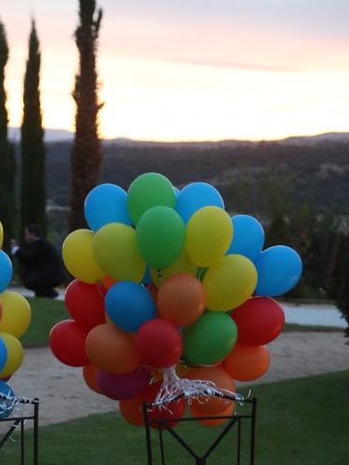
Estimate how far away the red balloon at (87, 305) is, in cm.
604.7
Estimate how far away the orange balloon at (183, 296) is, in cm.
551.2
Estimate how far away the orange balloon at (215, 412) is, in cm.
602.3
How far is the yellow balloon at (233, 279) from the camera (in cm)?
560.2
